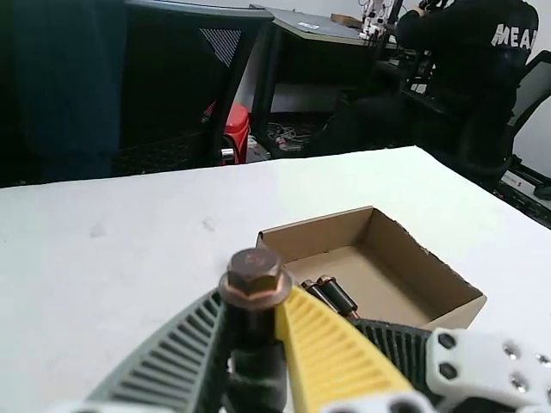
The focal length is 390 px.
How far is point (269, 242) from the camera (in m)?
0.360
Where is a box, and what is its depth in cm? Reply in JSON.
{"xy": [399, 283], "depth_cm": 40.4}
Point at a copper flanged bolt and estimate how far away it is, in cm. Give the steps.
Position in the image: (255, 283)
Endpoints: (227, 269), (289, 290)
Apparent size = √((289 - 227)² + (290 - 269)²) = 65 px
Actual size ≈ 2.0 cm
Depth = focal length · actual size / apparent size = 390 · 2.0 / 65 = 12.0 cm
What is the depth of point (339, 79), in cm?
209.7
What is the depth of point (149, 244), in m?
0.382
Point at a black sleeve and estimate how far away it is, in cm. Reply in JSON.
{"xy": [429, 32], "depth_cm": 141.6}
